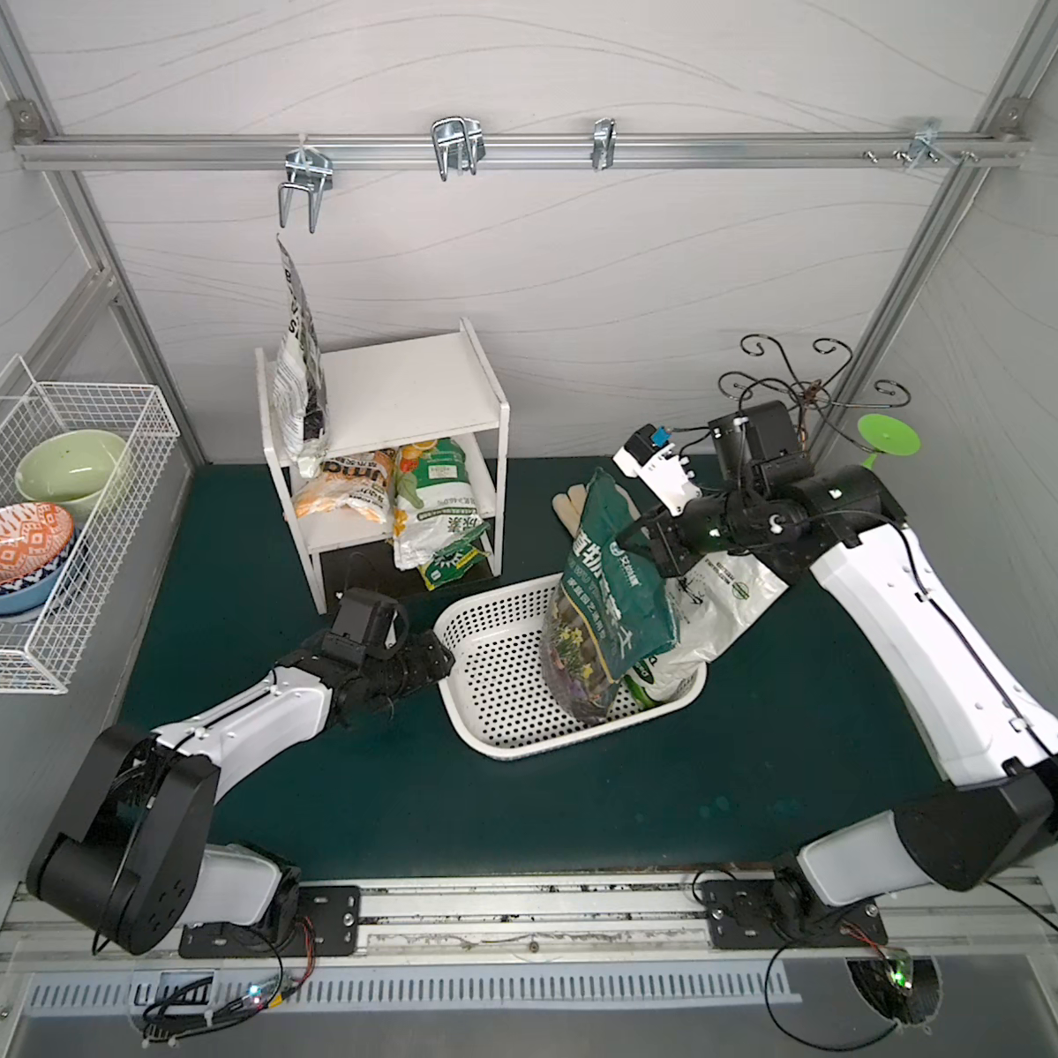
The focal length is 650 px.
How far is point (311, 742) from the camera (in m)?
0.620
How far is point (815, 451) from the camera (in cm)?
123.3
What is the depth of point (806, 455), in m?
0.562
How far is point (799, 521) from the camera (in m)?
0.503
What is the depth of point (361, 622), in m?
0.708
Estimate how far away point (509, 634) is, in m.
0.987
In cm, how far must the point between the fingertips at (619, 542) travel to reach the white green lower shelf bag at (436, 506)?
27.2
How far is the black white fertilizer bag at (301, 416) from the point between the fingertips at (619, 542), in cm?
38.0
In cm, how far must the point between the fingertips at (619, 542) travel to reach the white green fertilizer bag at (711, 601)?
17.5
